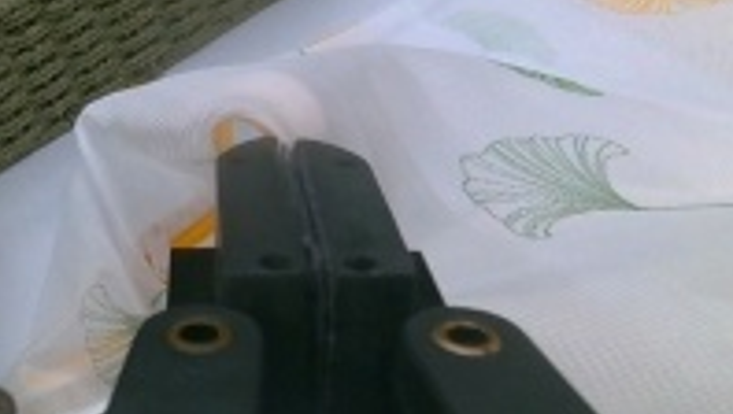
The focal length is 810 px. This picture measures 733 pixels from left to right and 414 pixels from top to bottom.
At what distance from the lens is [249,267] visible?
0.262ft

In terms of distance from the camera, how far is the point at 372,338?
82mm

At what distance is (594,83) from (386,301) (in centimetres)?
29.0

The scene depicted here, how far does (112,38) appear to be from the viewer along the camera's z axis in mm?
345

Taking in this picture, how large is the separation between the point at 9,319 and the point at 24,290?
13mm

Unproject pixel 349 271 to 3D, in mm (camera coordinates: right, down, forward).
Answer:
(-2, 6, 81)

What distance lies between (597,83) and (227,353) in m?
0.308

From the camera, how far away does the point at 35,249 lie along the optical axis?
307 millimetres

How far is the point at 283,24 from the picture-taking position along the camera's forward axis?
398 millimetres

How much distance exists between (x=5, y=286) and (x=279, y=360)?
25.2 cm

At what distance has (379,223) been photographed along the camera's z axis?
90 mm

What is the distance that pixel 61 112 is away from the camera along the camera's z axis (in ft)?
1.126

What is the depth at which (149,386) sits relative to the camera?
63mm

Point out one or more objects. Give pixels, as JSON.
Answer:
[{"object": "yellow-edged fabric", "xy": [249, 109]}]

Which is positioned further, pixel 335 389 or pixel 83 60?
pixel 83 60

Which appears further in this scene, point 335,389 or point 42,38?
point 42,38

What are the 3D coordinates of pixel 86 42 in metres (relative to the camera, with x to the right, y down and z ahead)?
(-0.122, -0.072, 0.335)

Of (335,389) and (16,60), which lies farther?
(16,60)
